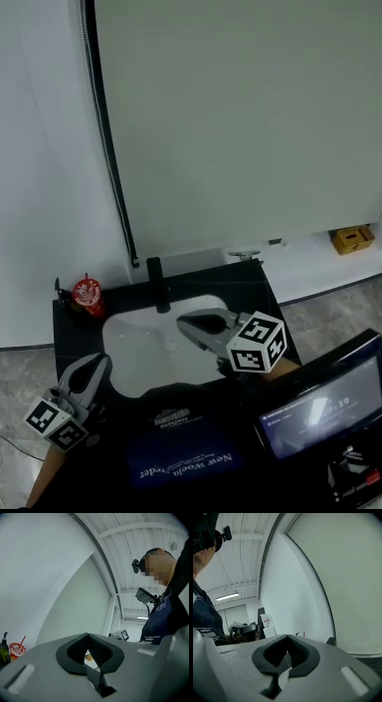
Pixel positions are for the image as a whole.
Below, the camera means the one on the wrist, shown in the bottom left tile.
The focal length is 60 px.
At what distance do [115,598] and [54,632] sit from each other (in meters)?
2.186

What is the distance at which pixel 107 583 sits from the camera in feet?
5.160

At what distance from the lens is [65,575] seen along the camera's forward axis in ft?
1.444

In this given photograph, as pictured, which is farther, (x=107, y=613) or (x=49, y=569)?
(x=107, y=613)

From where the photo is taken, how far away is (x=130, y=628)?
3.837m

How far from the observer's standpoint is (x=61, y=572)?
0.396 m

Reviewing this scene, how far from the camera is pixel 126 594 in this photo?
1.930 m

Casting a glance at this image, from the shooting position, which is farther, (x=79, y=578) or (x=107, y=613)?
(x=107, y=613)

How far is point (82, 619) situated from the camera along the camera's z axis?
87.4cm

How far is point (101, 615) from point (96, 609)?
31.0 centimetres

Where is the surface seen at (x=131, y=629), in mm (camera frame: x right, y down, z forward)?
(2830, 1644, 3758)

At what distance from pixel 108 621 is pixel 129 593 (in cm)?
125.9

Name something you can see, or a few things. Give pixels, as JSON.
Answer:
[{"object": "dark soap bottle", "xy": [3, 647]}]

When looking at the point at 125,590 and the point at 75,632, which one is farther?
the point at 125,590

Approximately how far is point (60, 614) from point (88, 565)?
3.282 ft

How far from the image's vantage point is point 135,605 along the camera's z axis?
258.9cm

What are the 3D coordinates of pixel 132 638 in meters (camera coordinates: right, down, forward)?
(2.728, 2.210, 3.398)

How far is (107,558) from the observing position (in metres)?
1.012
